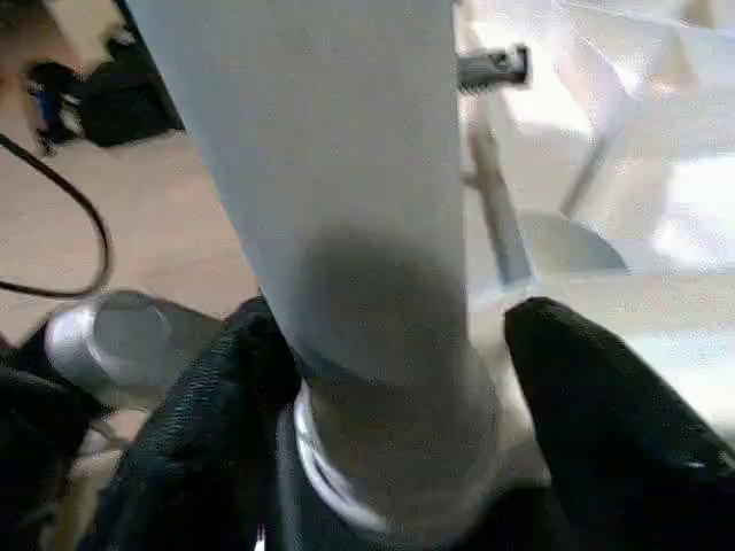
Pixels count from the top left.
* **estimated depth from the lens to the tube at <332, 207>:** 7 cm.
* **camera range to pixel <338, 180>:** 7 cm.
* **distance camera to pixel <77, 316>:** 28 cm.
